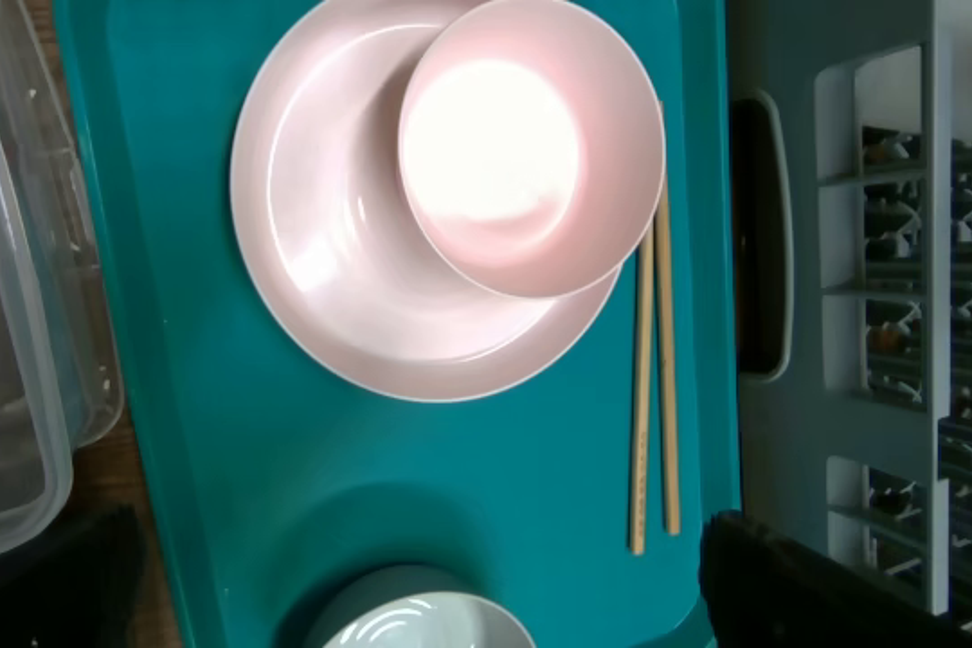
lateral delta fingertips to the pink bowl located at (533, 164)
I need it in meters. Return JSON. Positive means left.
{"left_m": -0.053}
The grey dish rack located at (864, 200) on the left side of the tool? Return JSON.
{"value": false}
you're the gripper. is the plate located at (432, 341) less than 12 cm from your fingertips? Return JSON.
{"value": false}
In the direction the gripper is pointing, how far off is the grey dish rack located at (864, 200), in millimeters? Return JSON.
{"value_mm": 193}
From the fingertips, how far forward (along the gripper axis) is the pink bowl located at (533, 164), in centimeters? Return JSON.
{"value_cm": 21.7}
